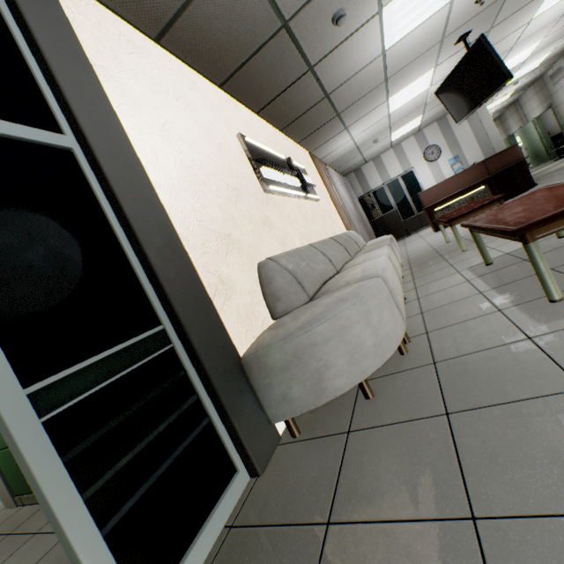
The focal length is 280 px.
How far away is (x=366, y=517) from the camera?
102 cm

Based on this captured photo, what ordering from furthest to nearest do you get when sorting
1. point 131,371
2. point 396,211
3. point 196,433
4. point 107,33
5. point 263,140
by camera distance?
point 396,211 → point 263,140 → point 107,33 → point 196,433 → point 131,371

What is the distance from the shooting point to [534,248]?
174 cm

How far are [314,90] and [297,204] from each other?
1901 millimetres

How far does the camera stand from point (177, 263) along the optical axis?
1636mm

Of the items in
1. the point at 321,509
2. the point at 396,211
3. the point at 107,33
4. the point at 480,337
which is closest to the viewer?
the point at 321,509

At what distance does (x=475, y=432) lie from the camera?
115cm

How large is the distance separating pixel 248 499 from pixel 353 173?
466 inches

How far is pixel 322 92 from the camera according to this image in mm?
4680

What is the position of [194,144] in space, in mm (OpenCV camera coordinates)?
(-751, -1181, 2414)

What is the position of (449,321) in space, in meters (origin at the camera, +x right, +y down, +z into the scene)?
(1.32, 0.31, 2.21)

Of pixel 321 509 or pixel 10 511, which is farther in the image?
pixel 10 511

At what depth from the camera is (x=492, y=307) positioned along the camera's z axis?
2.09 m

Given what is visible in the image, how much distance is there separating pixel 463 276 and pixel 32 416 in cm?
361

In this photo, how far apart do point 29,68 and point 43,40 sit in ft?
0.55

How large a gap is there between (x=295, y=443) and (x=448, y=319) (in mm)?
1534

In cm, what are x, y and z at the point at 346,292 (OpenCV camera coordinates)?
(43, 7, 188)

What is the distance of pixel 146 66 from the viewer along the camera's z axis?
7.47ft

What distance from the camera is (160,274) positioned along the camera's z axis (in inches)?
59.0

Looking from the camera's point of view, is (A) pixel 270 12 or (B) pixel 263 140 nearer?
(A) pixel 270 12

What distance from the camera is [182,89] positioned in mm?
2648

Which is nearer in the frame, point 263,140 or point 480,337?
point 480,337

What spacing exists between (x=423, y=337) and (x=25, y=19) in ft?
10.1
